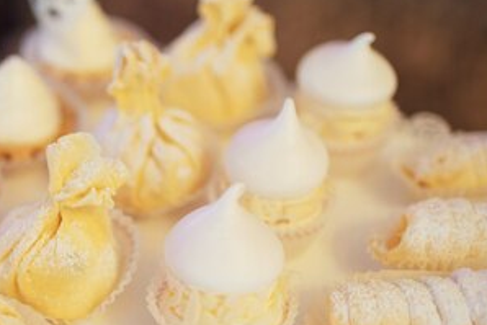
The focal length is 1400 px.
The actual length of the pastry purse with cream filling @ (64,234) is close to 6.3cm.
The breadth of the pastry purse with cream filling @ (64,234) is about 4.0cm.
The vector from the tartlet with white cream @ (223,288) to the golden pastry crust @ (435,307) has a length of 7.3cm.
